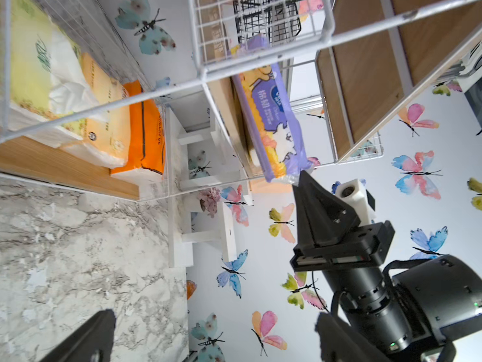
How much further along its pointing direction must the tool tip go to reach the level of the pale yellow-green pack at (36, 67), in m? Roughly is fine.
0.18 m
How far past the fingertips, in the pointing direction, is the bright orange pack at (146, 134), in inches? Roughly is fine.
13 in
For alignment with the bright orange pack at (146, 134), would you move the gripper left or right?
Left
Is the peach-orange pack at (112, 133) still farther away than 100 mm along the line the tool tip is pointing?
Yep
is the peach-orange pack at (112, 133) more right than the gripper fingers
Nope
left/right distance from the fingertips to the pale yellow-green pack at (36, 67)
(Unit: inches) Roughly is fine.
7 in left
